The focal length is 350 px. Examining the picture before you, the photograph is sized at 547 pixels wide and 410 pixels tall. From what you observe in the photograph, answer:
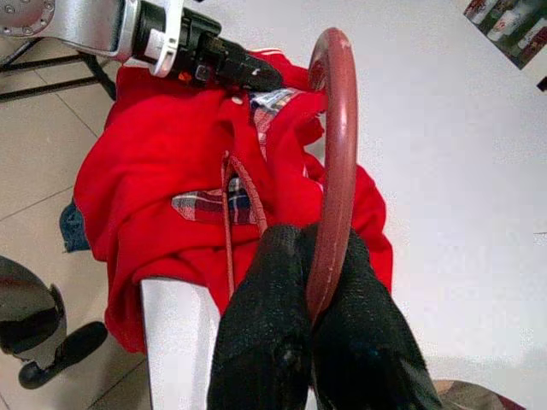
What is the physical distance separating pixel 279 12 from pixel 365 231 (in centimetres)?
38.3

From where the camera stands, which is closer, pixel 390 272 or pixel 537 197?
pixel 390 272

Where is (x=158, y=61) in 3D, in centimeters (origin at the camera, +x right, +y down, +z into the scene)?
(-10.0, -12.0, 29.2)

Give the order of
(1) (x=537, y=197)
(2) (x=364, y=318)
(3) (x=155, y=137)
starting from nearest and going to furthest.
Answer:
1. (2) (x=364, y=318)
2. (3) (x=155, y=137)
3. (1) (x=537, y=197)

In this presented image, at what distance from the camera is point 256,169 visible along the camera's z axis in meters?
0.298

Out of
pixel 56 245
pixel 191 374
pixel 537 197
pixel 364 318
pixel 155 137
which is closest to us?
pixel 364 318

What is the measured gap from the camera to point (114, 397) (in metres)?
0.780

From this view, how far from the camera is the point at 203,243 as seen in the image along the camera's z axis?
25.5cm

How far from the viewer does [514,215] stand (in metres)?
0.389

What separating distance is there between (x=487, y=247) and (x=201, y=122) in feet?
1.012

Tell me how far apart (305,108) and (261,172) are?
2.76 inches

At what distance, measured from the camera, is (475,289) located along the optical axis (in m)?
0.308

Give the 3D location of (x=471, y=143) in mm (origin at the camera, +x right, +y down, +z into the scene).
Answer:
(261, -75, 455)

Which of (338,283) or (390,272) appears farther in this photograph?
(390,272)

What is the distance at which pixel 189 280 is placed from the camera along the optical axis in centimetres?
24.4

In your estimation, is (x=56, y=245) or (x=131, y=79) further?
(x=56, y=245)

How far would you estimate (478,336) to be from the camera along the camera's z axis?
279mm

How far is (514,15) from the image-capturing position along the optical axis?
101.2 cm

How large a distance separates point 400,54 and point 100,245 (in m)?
0.524

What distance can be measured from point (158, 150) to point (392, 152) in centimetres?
25.7

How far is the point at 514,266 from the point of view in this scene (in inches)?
13.37

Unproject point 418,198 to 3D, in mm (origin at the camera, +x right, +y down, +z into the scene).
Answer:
(150, -2, 359)

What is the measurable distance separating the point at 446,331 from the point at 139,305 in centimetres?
23.9
